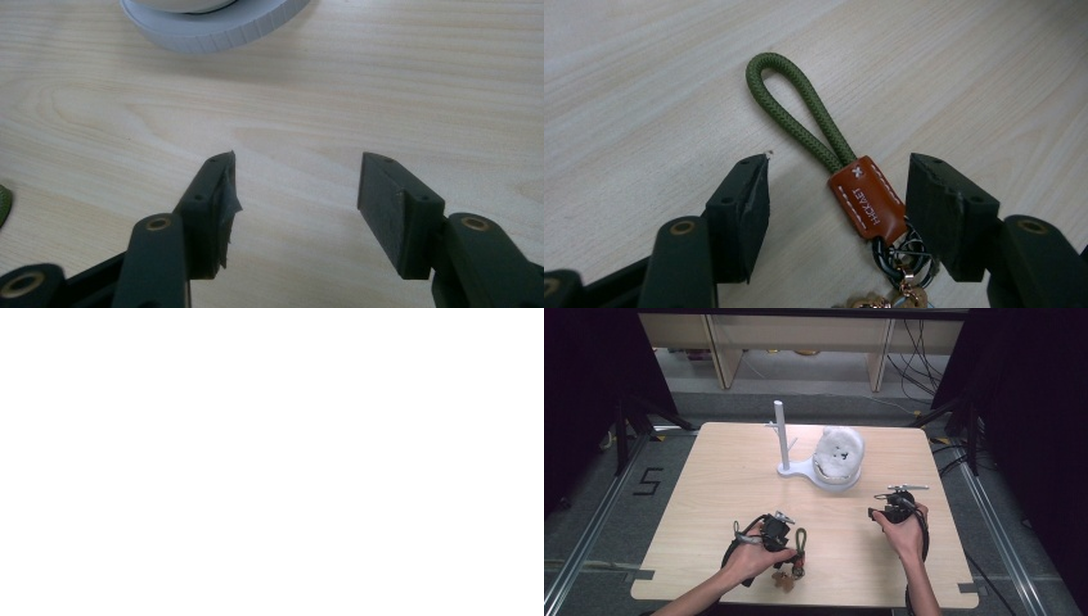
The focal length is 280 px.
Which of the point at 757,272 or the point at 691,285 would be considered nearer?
the point at 691,285

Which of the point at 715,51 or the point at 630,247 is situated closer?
the point at 630,247

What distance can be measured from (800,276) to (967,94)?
13.3 cm

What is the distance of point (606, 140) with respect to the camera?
118 millimetres

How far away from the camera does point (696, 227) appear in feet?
0.212

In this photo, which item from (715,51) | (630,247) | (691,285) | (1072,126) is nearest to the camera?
(691,285)

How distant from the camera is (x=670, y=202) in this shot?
0.385 ft

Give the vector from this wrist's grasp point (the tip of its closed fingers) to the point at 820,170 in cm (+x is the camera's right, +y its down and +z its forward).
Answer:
(-0.8, 0.0, 1.9)

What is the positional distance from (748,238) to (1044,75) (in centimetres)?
20.3

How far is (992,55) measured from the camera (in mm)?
169

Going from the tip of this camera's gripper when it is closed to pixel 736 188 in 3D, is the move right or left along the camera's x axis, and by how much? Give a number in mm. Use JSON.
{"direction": "left", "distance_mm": 30}

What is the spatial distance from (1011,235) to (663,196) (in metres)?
0.122

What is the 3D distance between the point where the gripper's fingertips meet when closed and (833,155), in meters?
0.018

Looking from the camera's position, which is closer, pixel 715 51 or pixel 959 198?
pixel 959 198

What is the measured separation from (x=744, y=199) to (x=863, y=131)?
84 millimetres

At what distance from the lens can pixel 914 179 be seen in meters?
0.092

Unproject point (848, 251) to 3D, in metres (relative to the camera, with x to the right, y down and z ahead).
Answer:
(0.015, 0.044, 0.127)

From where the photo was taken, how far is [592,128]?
118 millimetres

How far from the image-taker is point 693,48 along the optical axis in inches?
5.25

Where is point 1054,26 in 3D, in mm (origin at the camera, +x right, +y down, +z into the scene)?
(158, -85, 184)

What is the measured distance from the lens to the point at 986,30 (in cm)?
17.2

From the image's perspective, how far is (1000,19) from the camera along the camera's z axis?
0.578ft

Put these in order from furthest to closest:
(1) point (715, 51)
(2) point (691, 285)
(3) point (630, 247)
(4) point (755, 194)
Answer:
1. (1) point (715, 51)
2. (3) point (630, 247)
3. (4) point (755, 194)
4. (2) point (691, 285)

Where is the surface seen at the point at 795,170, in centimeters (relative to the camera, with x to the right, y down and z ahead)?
(-1.0, 0.7, 13.0)

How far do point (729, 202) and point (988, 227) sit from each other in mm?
64

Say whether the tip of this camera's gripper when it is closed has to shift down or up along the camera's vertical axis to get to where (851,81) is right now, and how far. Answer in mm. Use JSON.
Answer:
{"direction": "up", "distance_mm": 46}

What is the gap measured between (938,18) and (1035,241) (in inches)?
5.89
